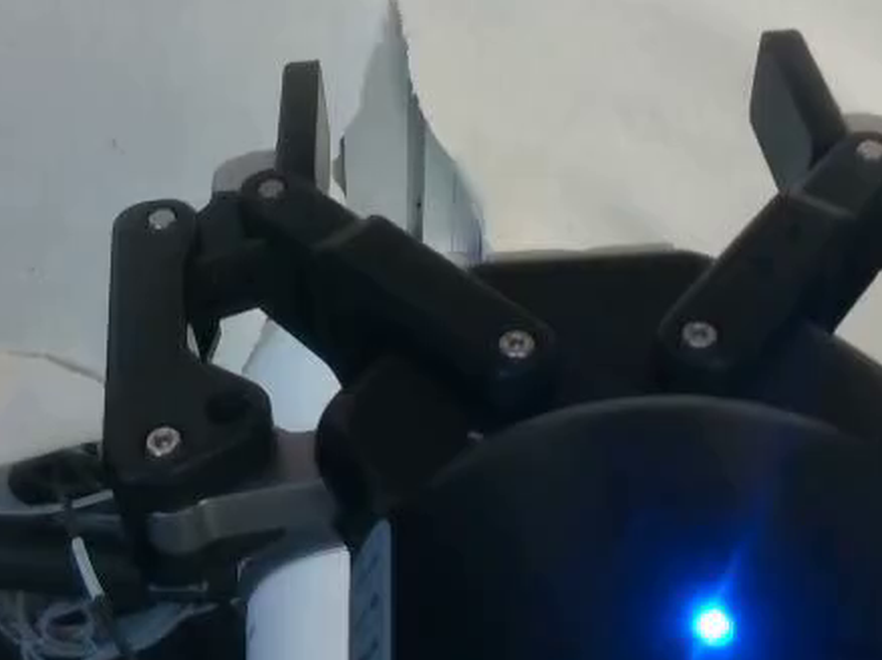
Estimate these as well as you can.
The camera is 46 cm above the tabletop.
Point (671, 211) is 0 cm above the tabletop.
